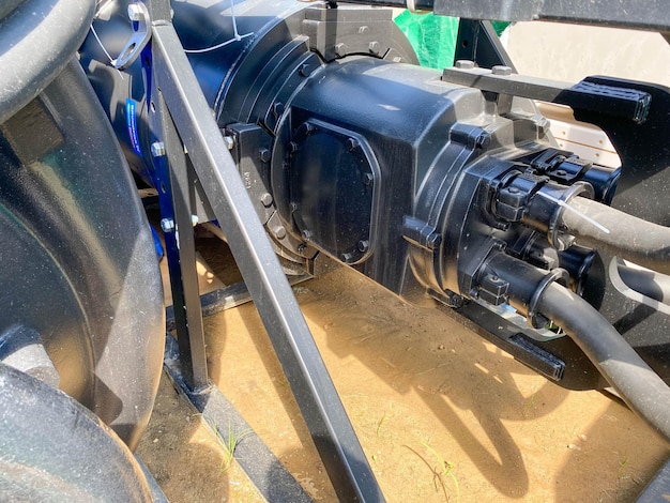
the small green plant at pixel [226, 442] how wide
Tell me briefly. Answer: roughly 0.2 ft
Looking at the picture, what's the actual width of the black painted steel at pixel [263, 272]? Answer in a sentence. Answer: I'd say 0.2 ft.
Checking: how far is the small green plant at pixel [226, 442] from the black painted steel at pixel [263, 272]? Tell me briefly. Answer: Roughly 1.7 ft.
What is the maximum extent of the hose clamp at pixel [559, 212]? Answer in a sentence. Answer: It measures roughly 0.4 ft.
